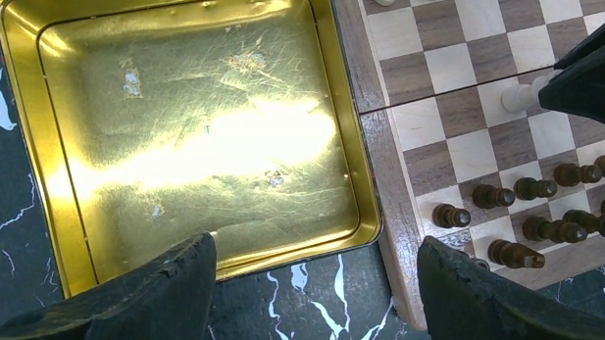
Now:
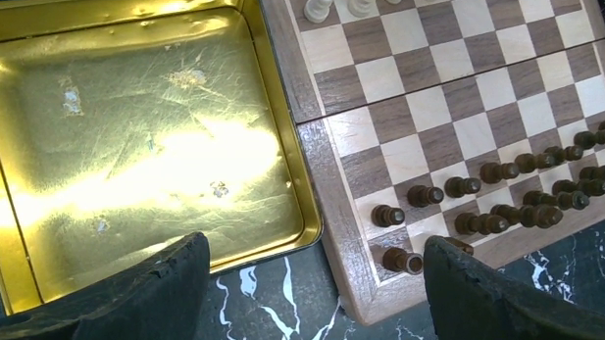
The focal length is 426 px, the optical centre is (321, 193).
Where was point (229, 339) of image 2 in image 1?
[277, 332]
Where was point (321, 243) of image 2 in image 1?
[377, 241]
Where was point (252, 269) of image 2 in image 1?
[303, 263]
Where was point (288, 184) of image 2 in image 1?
[346, 177]
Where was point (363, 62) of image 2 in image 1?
[433, 48]
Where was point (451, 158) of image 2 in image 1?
[523, 156]
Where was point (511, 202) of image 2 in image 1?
[587, 208]
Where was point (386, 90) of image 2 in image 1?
[457, 80]
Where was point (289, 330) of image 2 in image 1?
[338, 328]
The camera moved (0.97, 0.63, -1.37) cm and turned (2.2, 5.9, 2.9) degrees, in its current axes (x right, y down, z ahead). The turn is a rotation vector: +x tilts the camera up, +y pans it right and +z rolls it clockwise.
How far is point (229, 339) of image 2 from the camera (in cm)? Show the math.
In image 1: (277, 332)
Lens distortion: small
Without the rotation = (277, 332) rotated by (-2.2, -5.9, -2.9) degrees = (239, 356)
Disparity in y = 356 - 339 = 17 px
Pixels from centre = 356 - 193 = 163 px
Depth = (focal length * move down - pixels from centre * move ahead) / disparity = (426 * 0.63 - 163 * (-1.37)) / 17 = (268.38 - (-223.31)) / 17 = 491.69 / 17 = 28.9 cm
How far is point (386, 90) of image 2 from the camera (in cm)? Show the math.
In image 1: (457, 80)
Lens distortion: small
Without the rotation = (457, 80) rotated by (-2.2, -5.9, -2.9) degrees = (404, 95)
Disparity in x = 404 - 386 = 18 px
Pixels from centre = 404 - 321 = 83 px
Depth = (focal length * move right - pixels from centre * move ahead) / disparity = (426 * 0.97 - 83 * (-1.37)) / 18 = (413.22 - (-113.71)) / 18 = 526.93 / 18 = 29.3 cm
